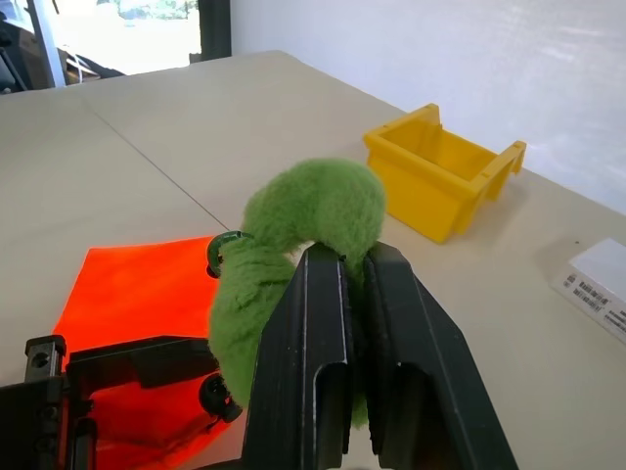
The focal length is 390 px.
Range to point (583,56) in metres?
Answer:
0.618 meters
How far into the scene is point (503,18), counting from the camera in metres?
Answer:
0.683 meters
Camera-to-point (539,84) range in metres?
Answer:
0.680 meters
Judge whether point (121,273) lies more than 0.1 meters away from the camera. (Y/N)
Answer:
Y
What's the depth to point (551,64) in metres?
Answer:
0.654 meters
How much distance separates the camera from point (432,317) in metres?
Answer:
0.067 meters
